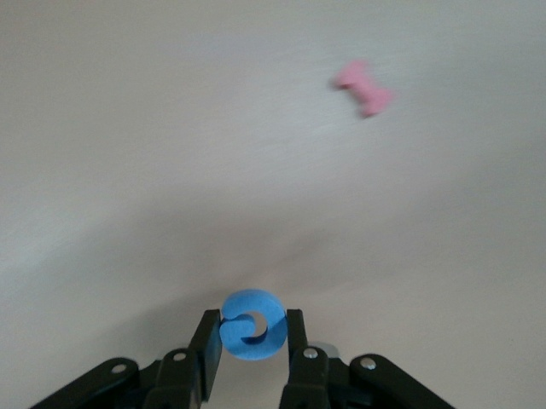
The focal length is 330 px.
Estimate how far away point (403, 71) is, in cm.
18.8
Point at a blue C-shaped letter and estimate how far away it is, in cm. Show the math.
Location: (252, 323)
Edges: (253, 290), (253, 360)
Span in the image = 360 - 290 = 70 px
Actual span ≈ 3.2 cm
Depth = focal length * actual span / span in the image = 330 * 3.2 / 70 = 15.1 cm
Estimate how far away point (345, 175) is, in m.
0.19
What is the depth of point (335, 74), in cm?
18.6
